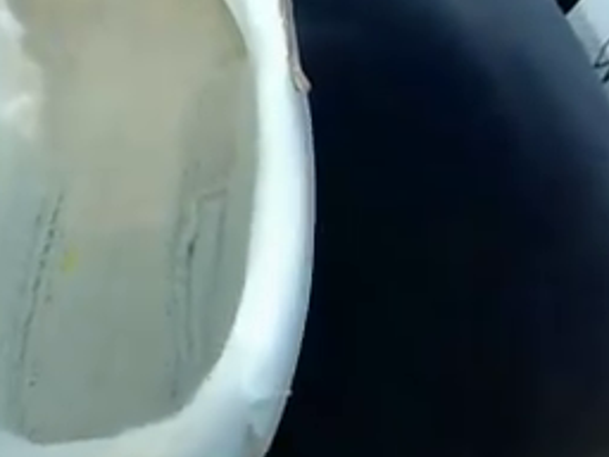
Query: I'd like the distance from the camera to pixel (377, 36).
a. 243 mm b. 399 mm c. 148 mm d. 90 mm
Result: a.
Query: Identify the one closer to the camera: pixel (405, 386) or pixel (450, 120).
a. pixel (450, 120) b. pixel (405, 386)
Result: b.
Query: Can you tell how far pixel (379, 317) is from the camera?
a. 184 mm b. 478 mm c. 114 mm d. 296 mm
Result: a.
Query: Depth reading at pixel (315, 422)?
a. 162 mm b. 39 mm c. 79 mm d. 330 mm
Result: a.
Query: From the camera, how far is pixel (446, 60)?
a. 148 mm b. 254 mm
Result: b.
Query: What's the depth of pixel (467, 48) in this frame?
a. 411 mm b. 266 mm
Result: b.
Query: what's the real distance pixel (446, 60) to pixel (467, 48)
a. 12 mm b. 25 mm c. 5 mm
Result: b.
